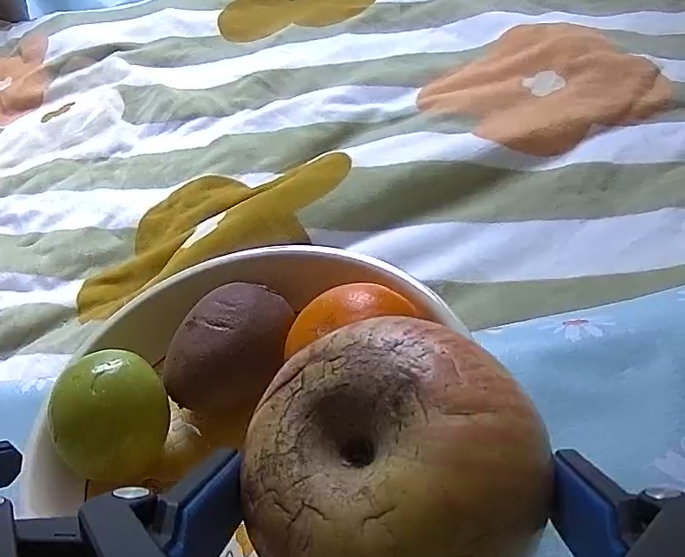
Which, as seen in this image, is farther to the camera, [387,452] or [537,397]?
[537,397]

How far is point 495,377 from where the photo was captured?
0.117 m

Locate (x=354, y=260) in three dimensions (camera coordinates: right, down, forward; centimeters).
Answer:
(0.5, -0.8, 28.7)

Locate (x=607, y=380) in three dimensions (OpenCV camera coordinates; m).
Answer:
(0.109, 0.042, 0.258)

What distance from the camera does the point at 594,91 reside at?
2.189ft

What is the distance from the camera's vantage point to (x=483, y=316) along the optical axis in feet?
1.696

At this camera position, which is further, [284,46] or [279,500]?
[284,46]

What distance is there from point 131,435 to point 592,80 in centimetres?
62.8

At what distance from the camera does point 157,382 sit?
0.262m

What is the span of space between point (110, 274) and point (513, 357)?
19.74 inches

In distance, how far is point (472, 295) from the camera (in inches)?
21.03

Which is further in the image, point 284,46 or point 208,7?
point 208,7

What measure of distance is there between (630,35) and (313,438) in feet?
2.614

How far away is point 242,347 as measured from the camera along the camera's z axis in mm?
269

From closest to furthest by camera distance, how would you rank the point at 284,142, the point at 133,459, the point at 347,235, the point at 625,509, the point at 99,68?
the point at 625,509
the point at 133,459
the point at 347,235
the point at 284,142
the point at 99,68

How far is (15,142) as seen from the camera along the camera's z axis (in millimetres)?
920

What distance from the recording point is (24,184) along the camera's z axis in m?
0.834

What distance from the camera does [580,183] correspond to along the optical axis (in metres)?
0.588

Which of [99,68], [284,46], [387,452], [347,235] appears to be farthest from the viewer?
[99,68]

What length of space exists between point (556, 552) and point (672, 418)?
74mm

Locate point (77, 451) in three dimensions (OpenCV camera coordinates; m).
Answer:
(-0.108, 0.068, 0.247)

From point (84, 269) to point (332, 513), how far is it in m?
0.647

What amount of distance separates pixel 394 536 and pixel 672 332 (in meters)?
0.213
